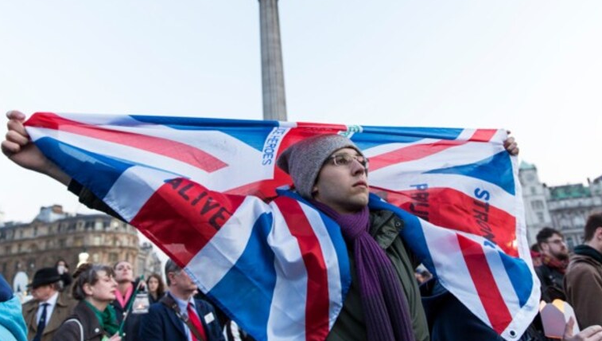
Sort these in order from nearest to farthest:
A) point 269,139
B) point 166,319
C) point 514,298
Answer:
point 514,298 < point 269,139 < point 166,319

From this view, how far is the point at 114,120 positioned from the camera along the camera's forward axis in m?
2.54

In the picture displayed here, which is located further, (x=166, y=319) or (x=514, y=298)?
(x=166, y=319)

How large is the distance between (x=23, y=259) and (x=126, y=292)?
267ft

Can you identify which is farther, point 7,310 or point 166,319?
point 166,319

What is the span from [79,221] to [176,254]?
7907 centimetres

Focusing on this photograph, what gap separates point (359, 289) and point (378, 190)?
4.21 ft

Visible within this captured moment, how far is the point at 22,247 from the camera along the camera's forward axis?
75575 mm

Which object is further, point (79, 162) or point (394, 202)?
point (394, 202)

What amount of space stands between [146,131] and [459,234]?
189 centimetres

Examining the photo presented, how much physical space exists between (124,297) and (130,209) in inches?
212

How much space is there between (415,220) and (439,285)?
0.46 meters

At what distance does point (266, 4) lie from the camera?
2018 centimetres

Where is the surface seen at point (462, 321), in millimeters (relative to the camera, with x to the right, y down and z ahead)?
(849, 793, 2311)

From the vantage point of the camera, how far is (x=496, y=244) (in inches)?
108

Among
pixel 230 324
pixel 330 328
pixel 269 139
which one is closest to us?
pixel 330 328

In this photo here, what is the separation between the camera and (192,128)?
2743mm

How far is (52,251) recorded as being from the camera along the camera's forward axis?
7168 centimetres

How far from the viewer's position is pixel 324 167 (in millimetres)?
2367

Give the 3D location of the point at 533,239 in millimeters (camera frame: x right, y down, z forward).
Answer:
(38756, 11487, 73419)

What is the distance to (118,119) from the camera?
2.55 metres

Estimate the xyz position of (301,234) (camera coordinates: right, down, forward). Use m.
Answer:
(0.00, 0.31, 2.11)

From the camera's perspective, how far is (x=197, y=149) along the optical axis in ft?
8.72
